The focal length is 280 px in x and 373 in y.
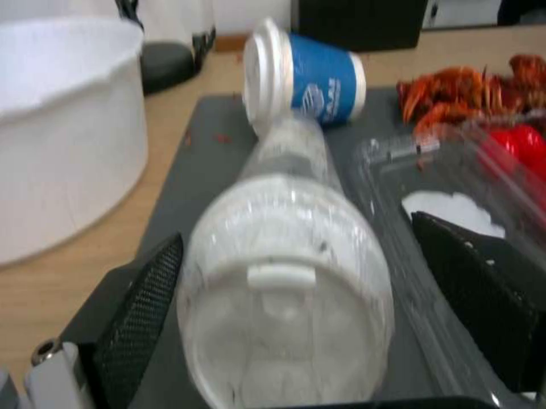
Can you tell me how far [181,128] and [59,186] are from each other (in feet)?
0.530

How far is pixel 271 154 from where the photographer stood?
14.6 cm

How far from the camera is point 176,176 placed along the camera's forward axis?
0.890ft

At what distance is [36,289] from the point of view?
193mm

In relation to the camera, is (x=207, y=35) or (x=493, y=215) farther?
(x=207, y=35)

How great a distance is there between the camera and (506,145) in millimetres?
234

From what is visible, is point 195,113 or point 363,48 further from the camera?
point 363,48

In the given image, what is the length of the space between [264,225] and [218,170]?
0.194 metres

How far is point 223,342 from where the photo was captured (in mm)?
104

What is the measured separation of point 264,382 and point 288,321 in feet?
0.080

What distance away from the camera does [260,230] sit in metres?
0.091

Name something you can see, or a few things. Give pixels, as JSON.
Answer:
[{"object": "clear plastic bottle", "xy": [284, 273]}]

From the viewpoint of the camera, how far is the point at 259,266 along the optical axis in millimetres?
87

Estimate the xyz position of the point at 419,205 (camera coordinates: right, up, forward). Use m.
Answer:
(0.120, 0.001, 0.224)

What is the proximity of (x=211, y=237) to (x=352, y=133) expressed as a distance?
25.0cm

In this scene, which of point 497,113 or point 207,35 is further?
point 207,35

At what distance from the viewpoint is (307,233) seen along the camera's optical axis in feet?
0.292

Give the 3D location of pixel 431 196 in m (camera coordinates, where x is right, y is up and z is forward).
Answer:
(0.133, 0.007, 0.229)
